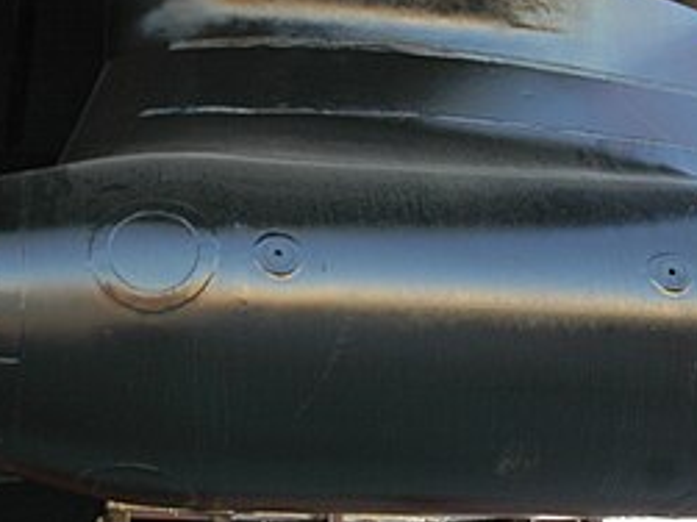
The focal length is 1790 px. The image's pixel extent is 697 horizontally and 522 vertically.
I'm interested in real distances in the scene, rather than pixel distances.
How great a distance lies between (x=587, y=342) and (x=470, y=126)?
26.6 inches

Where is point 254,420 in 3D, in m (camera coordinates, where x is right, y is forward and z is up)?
(-0.19, 3.67, -0.33)

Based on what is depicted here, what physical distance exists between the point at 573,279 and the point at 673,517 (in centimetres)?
69

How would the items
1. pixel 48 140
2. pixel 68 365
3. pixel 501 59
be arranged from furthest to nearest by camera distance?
pixel 48 140 > pixel 501 59 > pixel 68 365

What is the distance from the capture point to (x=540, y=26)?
449cm

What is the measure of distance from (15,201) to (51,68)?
132 cm

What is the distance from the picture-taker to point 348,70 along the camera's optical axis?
13.9ft

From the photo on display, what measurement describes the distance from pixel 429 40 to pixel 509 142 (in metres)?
0.37

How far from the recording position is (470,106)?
4240 mm

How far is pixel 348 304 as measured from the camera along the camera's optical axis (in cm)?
365

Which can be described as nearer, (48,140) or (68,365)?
(68,365)

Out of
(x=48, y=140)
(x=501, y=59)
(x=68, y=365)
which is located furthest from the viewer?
(x=48, y=140)

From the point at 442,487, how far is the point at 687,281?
2.24ft

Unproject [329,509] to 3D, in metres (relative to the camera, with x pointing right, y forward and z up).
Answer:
(-0.04, 3.93, -0.55)

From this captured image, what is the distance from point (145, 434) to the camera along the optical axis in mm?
3651

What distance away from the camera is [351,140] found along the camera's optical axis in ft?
13.3

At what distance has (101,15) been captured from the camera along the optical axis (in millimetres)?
4799

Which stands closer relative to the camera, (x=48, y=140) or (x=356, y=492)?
(x=356, y=492)

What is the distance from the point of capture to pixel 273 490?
3.80m

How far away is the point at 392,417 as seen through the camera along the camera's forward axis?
12.1 feet

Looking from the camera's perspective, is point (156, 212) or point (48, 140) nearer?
point (156, 212)

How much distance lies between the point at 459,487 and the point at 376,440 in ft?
0.84

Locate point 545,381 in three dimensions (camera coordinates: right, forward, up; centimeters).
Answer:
(41, 374, -25)
